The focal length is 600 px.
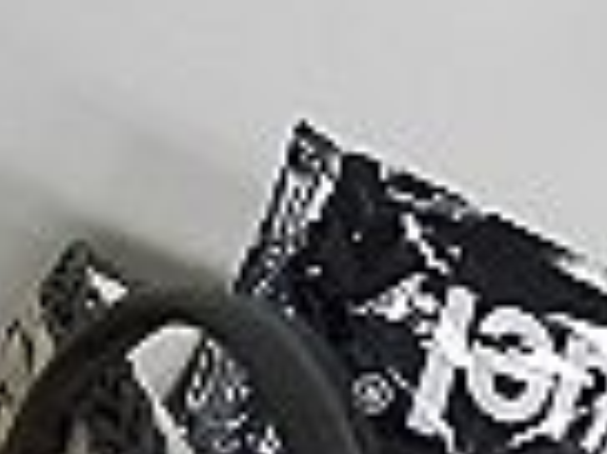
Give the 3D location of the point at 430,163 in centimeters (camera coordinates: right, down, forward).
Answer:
(10.0, -5.1, 50.8)

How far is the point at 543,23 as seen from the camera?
50.7 cm

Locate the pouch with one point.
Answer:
(490, 350)

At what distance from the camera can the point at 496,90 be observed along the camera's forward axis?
1.675ft

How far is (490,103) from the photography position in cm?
51.3

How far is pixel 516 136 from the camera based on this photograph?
54.1 centimetres

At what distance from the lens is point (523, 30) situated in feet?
1.639

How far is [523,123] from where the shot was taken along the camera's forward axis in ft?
1.764

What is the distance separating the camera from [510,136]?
537 mm

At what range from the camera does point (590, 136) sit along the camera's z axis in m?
0.581

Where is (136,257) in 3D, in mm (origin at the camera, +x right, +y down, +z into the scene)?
(-120, 22, 419)
